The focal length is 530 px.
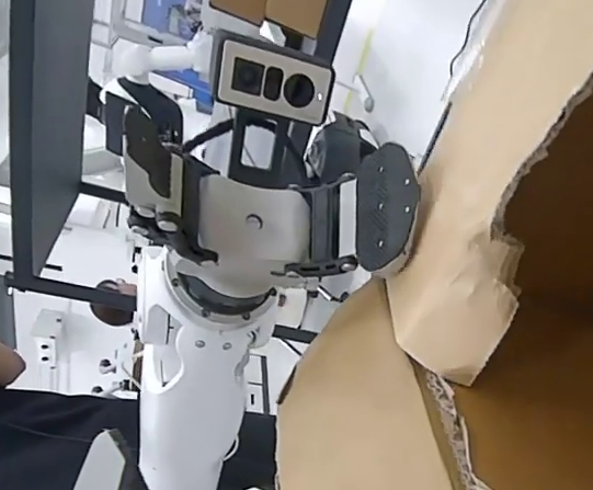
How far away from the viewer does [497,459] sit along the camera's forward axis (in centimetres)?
18.5

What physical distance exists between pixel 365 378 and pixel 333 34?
0.510 meters

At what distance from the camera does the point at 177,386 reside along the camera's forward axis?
419 millimetres

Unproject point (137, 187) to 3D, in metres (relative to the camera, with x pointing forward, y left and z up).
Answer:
(0.246, 0.065, 0.020)

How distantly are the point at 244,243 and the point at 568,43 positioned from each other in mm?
178

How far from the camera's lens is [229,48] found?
0.314 metres

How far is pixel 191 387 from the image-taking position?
421mm

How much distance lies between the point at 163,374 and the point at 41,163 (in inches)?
18.69

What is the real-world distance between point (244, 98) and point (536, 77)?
17.8 centimetres

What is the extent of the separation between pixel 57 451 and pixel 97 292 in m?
0.238

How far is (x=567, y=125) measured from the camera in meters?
0.231

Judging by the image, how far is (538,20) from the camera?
0.187 metres

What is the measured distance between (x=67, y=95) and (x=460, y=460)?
2.755 feet

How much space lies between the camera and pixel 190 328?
39.1 centimetres

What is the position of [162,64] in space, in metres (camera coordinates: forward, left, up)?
(2.051, 0.436, 0.574)

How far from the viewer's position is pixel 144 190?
0.812 ft

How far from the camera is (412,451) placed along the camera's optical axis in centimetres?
20.3

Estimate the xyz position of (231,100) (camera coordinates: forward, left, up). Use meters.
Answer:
(0.319, 0.034, 0.073)
